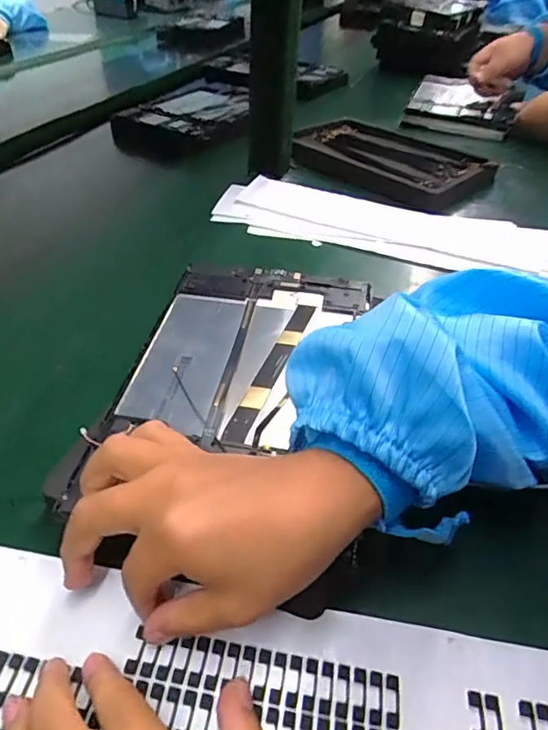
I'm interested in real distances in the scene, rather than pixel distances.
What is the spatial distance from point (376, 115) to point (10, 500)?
105.3 cm

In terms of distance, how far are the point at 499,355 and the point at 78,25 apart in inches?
71.78

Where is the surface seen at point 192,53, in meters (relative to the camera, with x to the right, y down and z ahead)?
(-0.227, -0.861, 1.434)

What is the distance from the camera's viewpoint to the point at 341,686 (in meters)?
0.221

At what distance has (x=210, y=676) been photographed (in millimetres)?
223

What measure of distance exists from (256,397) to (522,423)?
0.490ft

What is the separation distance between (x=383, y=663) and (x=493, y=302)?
177 mm

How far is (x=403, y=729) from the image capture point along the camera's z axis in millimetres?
211

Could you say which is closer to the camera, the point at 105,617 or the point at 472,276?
the point at 105,617

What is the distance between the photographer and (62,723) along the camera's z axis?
0.181m

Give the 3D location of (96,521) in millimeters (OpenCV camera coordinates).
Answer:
(-74, 65, 215)

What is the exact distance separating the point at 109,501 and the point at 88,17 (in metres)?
1.749

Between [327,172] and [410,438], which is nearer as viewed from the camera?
[410,438]

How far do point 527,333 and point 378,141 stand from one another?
0.557 m

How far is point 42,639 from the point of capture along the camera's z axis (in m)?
0.228

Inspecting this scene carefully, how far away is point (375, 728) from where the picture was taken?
0.210m

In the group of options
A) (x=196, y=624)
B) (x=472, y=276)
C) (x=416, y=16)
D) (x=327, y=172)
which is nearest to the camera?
(x=196, y=624)

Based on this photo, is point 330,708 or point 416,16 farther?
point 416,16

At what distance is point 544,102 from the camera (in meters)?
0.733

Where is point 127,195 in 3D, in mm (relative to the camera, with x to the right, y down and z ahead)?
(-224, -260, 792)

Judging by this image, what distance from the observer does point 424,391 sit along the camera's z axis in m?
0.212

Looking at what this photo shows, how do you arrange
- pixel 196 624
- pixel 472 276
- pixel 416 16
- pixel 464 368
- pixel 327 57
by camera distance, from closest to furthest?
pixel 196 624 < pixel 464 368 < pixel 472 276 < pixel 416 16 < pixel 327 57

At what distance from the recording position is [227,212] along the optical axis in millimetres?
548
